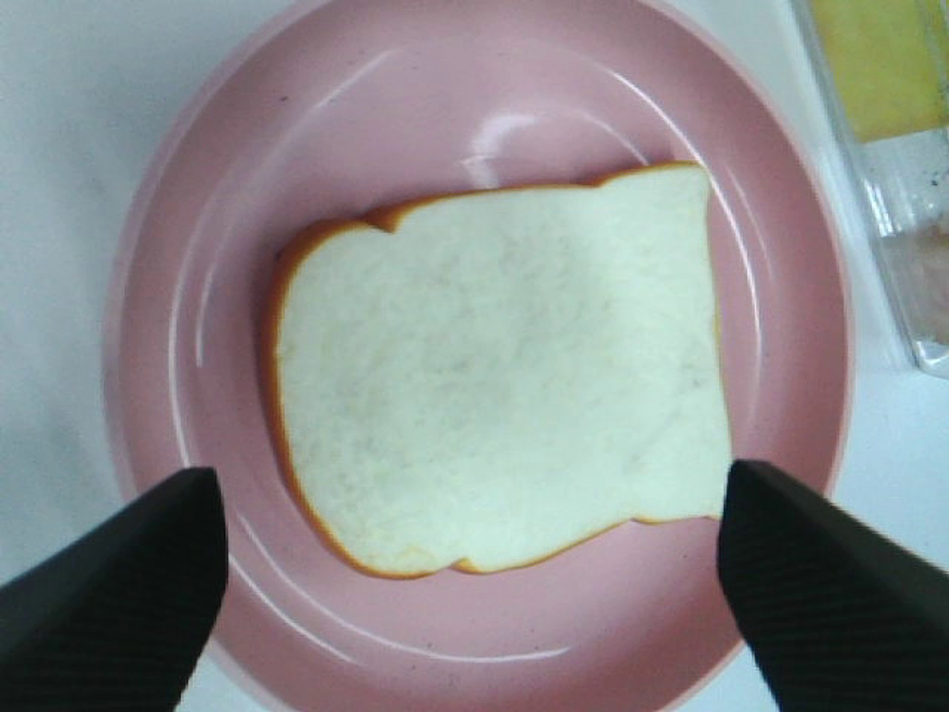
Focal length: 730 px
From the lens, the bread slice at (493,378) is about 7.4 in away.
